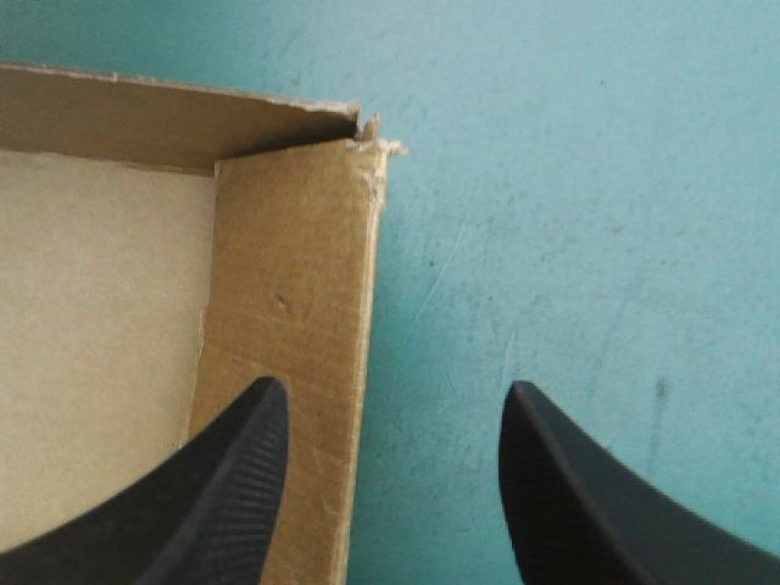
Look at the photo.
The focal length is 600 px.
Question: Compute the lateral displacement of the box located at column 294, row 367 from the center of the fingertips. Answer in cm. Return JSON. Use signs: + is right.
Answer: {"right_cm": -3.2}

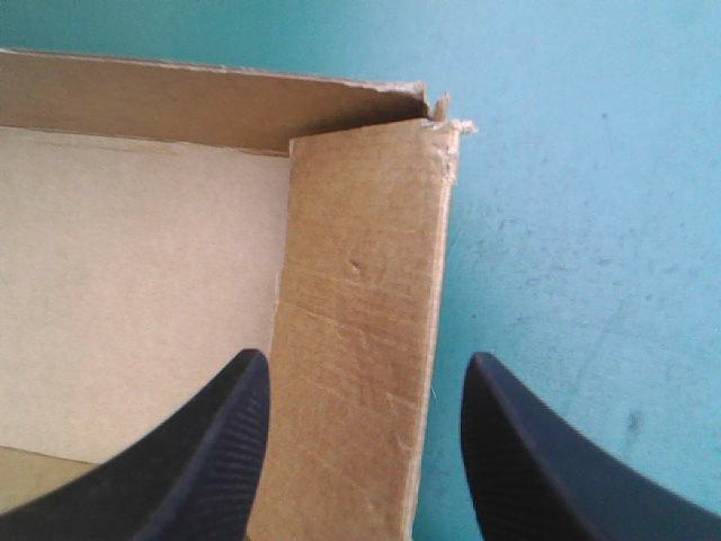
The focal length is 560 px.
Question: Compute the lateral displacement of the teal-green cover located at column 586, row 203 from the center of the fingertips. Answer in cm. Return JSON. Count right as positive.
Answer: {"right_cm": 10.9}

